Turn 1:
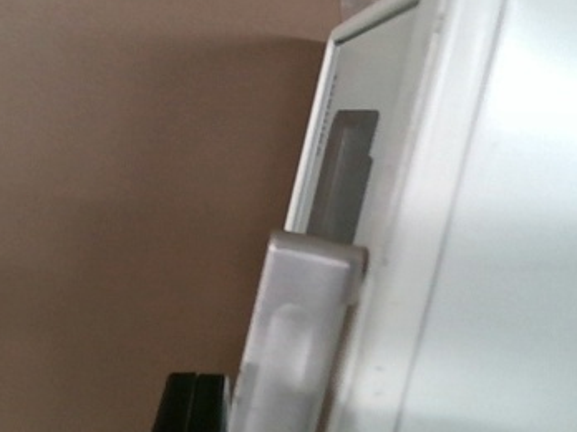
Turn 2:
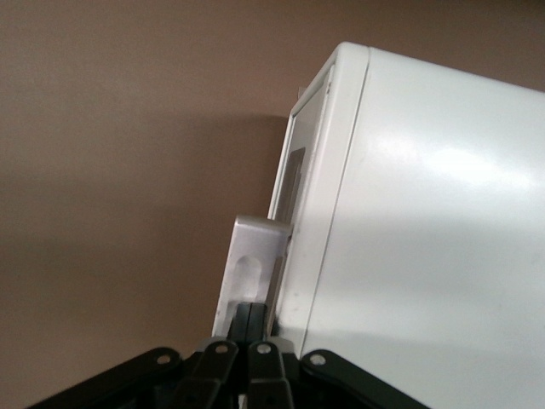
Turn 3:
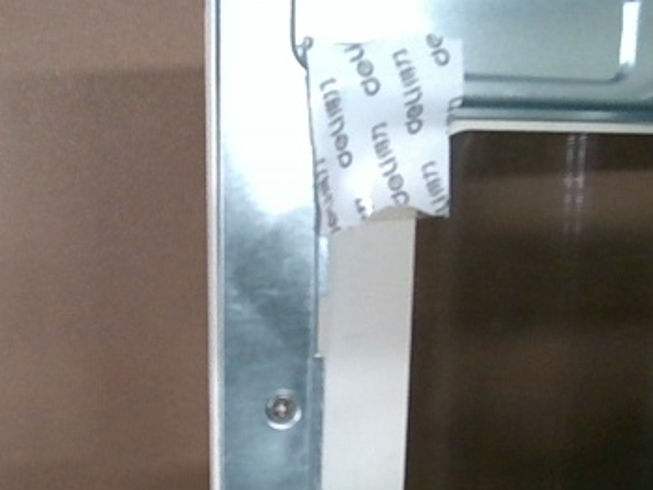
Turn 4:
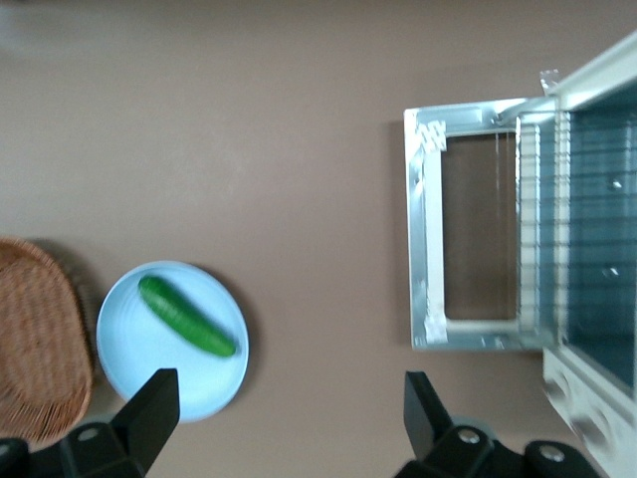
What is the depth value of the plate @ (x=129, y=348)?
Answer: about 55.7 centimetres
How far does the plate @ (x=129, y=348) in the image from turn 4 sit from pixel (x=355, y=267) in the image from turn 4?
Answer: about 35.1 centimetres
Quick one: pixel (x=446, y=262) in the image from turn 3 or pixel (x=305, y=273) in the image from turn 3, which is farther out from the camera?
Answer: pixel (x=446, y=262) in the image from turn 3
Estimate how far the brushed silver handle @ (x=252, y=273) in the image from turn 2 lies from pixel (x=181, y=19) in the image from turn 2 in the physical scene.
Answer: about 27.7 centimetres
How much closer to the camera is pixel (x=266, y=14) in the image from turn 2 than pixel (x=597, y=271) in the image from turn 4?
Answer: 7.4 centimetres
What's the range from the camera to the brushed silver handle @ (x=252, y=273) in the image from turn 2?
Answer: about 15.4 centimetres
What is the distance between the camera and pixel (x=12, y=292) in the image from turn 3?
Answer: about 20.6 centimetres
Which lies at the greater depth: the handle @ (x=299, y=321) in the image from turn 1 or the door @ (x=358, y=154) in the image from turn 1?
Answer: the door
